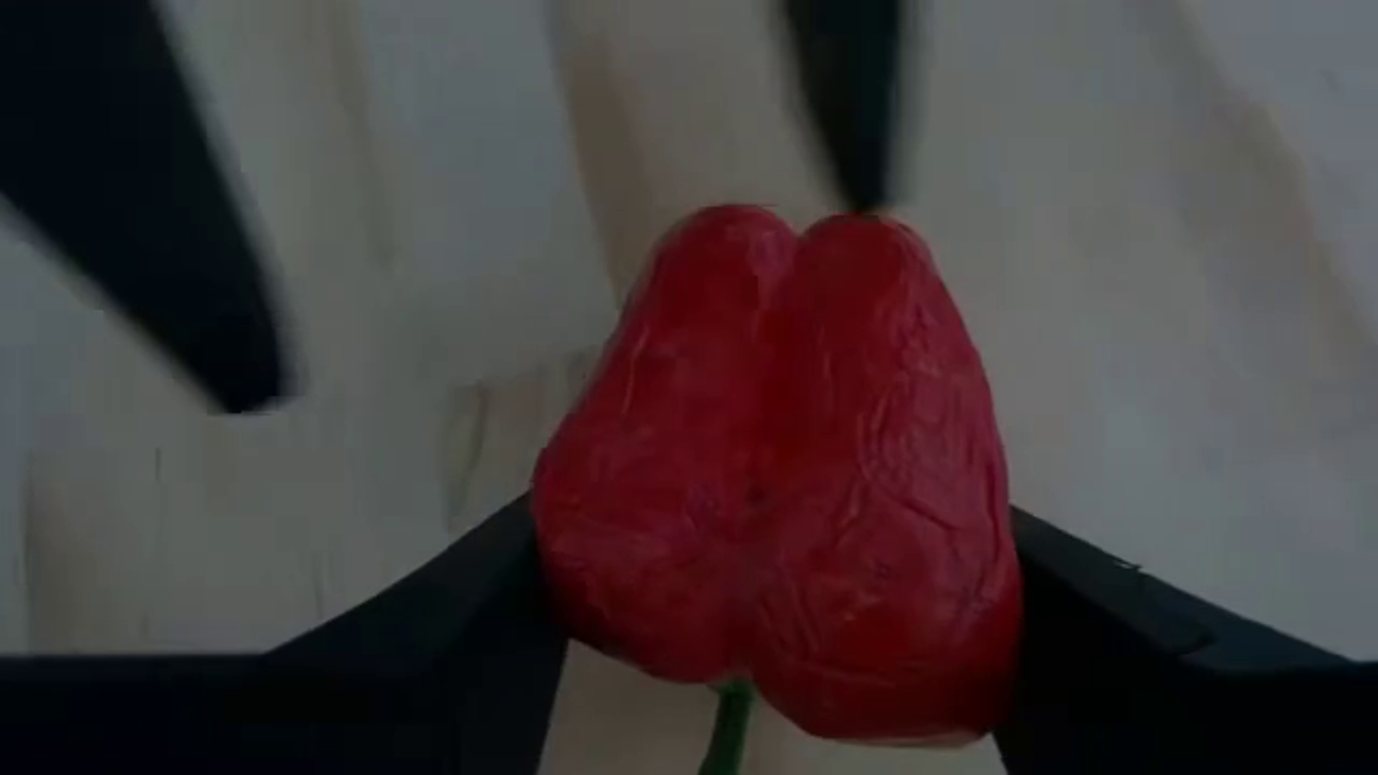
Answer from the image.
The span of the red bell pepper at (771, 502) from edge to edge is 53 millimeters.
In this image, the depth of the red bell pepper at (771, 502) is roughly 76 millimeters.
